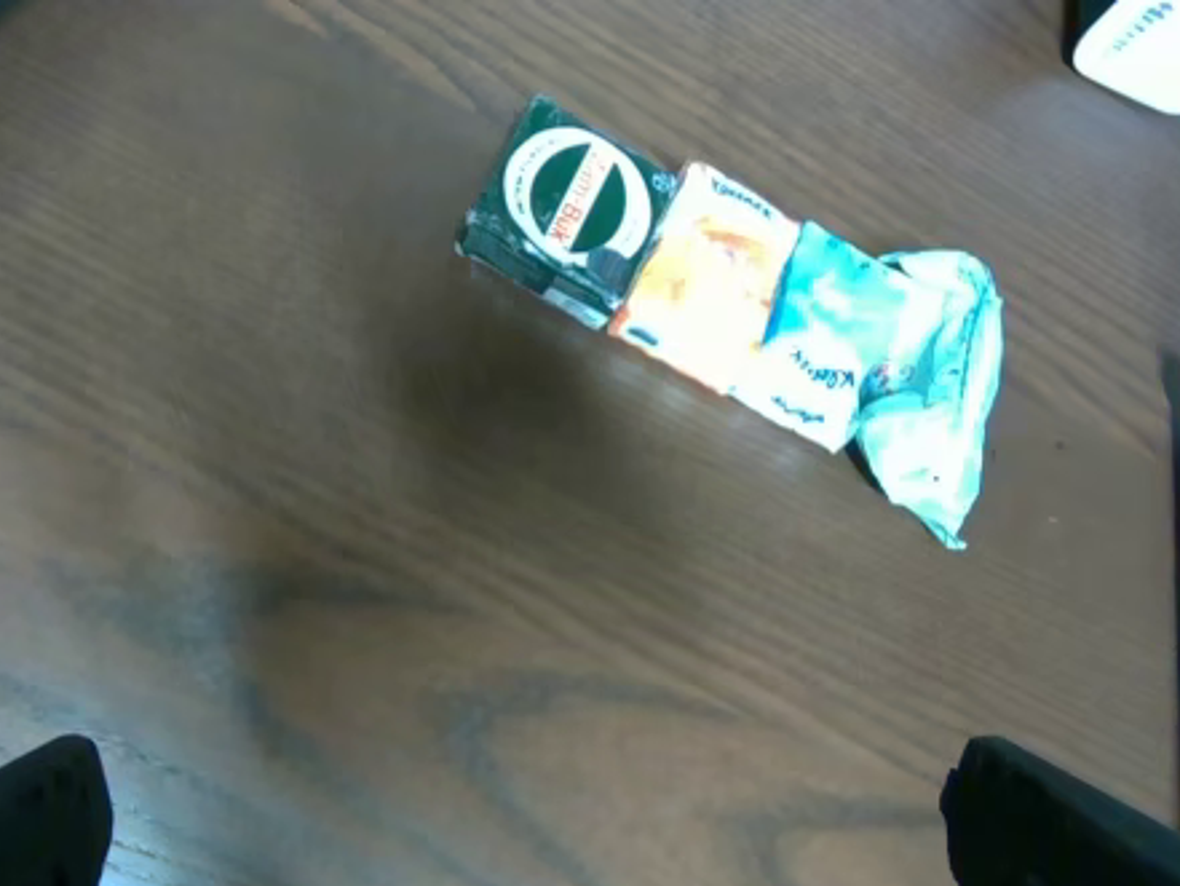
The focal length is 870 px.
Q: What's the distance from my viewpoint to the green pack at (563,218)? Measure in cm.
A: 30.5 cm
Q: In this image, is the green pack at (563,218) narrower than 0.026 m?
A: no
